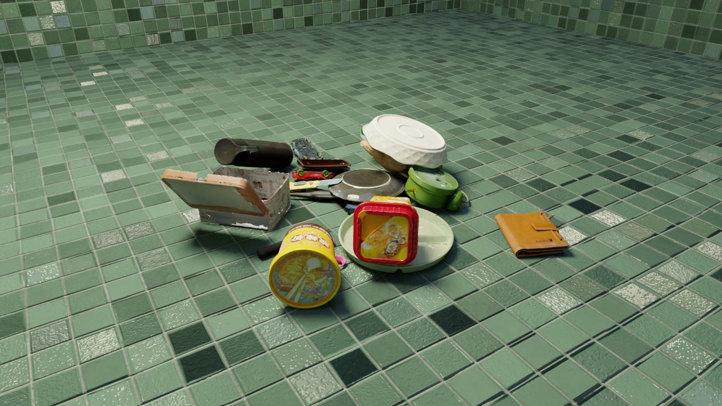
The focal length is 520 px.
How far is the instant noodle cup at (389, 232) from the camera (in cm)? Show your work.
Opposite edges: (352, 231), (418, 231)
True size ≈ 12.2 cm
Apparent size = 418 - 352 = 66 px
Distance from the camera = focal length · true size / apparent size = 520 · 12.2 / 66 = 96.1 cm
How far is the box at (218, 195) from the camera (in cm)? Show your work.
Opposite edges: (162, 181), (290, 196)
True size ≈ 26.8 cm
Apparent size = √((290 - 162)² + (196 - 181)²) = 129 px
Distance from the camera = focal length · true size / apparent size = 520 · 26.8 / 129 = 108.0 cm
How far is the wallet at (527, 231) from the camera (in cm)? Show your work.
Opposite edges: (495, 216), (568, 246)
True size ≈ 16.0 cm
Apparent size = √((568 - 495)² + (246 - 216)²) = 79 px
Distance from the camera = focal length · true size / apparent size = 520 · 16.0 / 79 = 105.3 cm
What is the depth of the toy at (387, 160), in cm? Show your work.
Opposite edges: (360, 145), (407, 171)
True size ≈ 13.1 cm
Apparent size = √((407 - 360)² + (171 - 145)²) = 54 px
Distance from the camera = focal length · true size / apparent size = 520 · 13.1 / 54 = 126.1 cm
